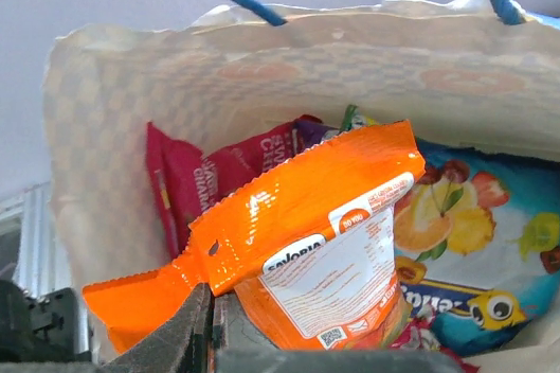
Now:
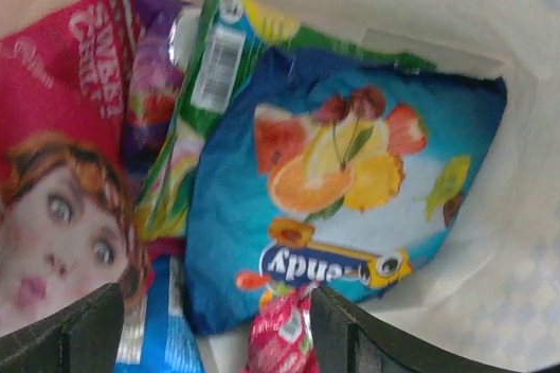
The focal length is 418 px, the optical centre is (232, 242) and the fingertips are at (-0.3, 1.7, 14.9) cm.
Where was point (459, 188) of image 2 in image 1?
[556, 242]
